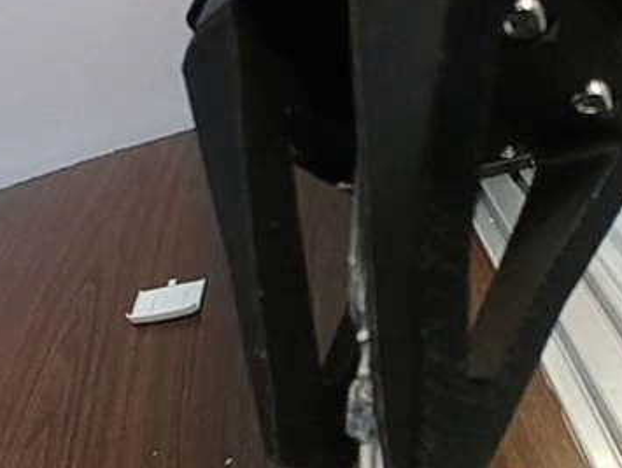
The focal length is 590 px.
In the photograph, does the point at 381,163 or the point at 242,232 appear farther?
the point at 242,232

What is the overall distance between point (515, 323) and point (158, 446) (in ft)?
0.81

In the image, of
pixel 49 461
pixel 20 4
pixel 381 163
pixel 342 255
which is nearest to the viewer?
pixel 381 163

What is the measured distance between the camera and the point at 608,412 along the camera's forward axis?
0.23 metres

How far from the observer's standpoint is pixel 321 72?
108 millimetres

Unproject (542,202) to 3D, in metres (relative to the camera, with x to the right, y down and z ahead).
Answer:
(0.038, -0.005, 0.093)

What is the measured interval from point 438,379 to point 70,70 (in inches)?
26.78

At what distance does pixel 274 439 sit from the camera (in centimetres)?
8.6

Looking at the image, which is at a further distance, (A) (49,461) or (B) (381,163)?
(A) (49,461)

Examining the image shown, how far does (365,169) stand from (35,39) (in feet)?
2.23

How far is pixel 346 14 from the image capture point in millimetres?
98

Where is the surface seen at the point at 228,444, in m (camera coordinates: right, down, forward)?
(-0.041, 0.101, 0.272)

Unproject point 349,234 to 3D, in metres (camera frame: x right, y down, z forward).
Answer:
(0.026, 0.000, 0.393)

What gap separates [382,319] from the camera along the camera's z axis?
0.07m

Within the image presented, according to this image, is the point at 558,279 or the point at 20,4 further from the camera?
the point at 20,4

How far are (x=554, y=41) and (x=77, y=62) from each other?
66.1 centimetres

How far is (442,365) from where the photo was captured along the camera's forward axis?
0.07m

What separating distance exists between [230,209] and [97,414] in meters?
0.26

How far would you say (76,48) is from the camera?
0.63 metres

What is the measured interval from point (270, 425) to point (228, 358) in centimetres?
24.3

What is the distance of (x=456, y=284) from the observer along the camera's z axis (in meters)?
0.07

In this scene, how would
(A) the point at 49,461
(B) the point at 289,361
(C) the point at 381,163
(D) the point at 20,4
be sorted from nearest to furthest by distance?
(C) the point at 381,163, (B) the point at 289,361, (A) the point at 49,461, (D) the point at 20,4

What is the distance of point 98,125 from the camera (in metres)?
0.68
